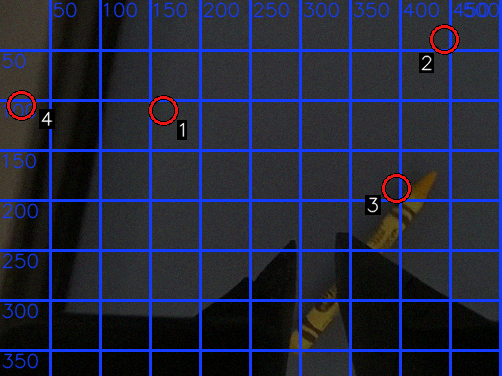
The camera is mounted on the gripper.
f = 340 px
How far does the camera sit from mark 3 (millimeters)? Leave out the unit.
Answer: 137
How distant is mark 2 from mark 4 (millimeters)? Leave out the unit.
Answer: 190
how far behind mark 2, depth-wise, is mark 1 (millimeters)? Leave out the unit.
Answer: 27
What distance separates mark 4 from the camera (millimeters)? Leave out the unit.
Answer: 166
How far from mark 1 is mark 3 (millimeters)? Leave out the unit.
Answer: 109
